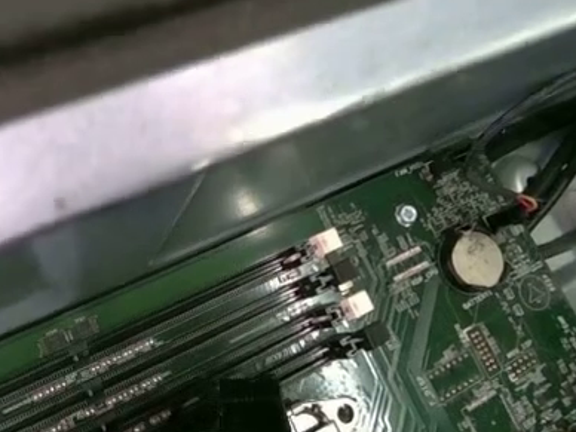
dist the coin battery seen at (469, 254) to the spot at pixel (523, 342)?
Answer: 4 centimeters
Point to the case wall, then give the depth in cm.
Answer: (190, 153), 4 centimeters
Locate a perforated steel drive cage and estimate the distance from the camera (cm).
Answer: I can't find the perforated steel drive cage in this picture.
